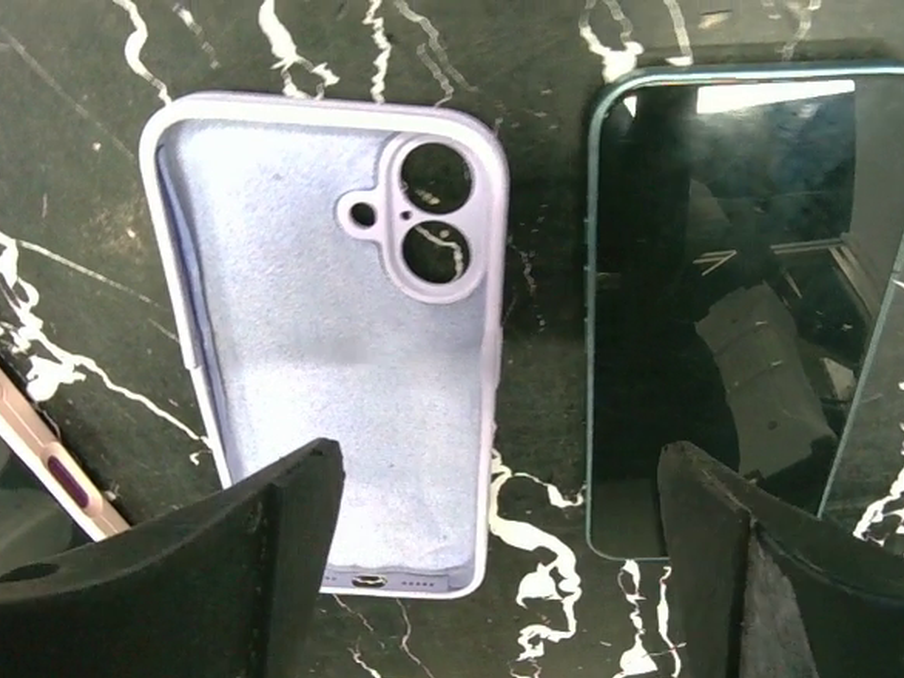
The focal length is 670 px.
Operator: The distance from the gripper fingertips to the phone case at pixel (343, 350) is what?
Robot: roughly 5.4 cm
